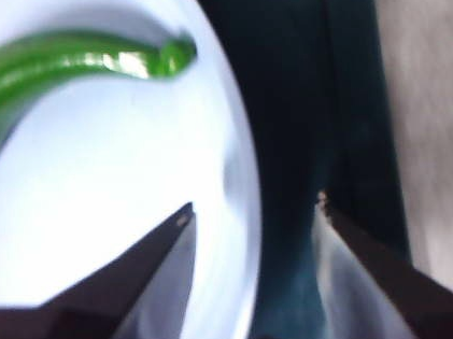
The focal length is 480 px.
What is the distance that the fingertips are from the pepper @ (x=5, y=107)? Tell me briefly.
The Euclidean distance from the gripper fingertips to the pepper @ (x=5, y=107) is 9.9 centimetres.
